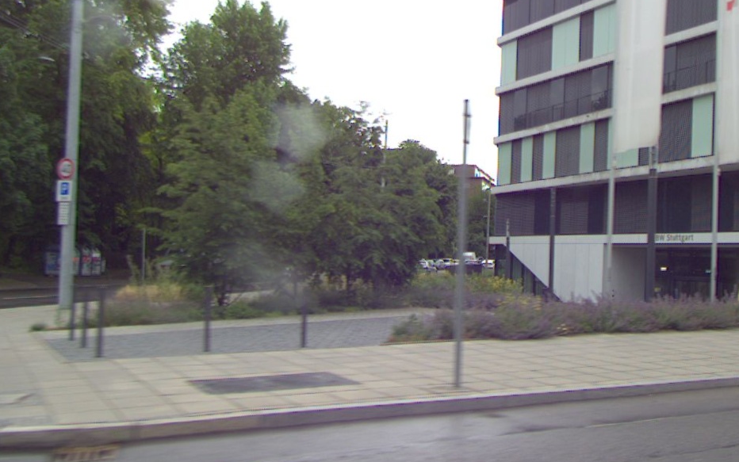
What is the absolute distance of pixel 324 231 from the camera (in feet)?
70.5

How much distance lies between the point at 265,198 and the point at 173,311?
3.97m

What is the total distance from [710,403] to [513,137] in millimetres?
48660

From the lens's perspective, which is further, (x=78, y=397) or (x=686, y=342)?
(x=686, y=342)

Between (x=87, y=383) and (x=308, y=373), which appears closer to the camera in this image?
(x=87, y=383)

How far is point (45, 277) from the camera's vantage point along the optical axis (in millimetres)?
39508

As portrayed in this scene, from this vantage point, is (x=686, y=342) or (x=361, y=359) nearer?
(x=361, y=359)

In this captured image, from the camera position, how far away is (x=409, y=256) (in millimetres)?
27992

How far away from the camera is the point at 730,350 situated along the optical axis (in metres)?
12.2

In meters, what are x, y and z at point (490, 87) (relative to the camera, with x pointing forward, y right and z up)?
(58.54, 9.11, 10.37)

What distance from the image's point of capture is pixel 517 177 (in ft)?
179

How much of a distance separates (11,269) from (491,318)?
1419 inches

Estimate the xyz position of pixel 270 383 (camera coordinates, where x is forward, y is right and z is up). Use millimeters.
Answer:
(9082, -1136, -1705)

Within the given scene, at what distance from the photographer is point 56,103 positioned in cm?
4213

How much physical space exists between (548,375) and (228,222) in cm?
1136

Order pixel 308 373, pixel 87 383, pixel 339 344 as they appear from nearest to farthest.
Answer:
pixel 87 383
pixel 308 373
pixel 339 344

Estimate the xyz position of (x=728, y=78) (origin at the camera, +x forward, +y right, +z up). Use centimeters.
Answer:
(1634, 762, 312)

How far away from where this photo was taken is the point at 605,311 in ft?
48.4

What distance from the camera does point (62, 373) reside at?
9.86m

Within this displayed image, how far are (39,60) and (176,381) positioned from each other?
112ft

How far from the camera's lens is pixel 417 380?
915cm

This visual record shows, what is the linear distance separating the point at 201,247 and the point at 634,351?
1133 centimetres

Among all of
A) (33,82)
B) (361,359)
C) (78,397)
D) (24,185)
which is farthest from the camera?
(33,82)
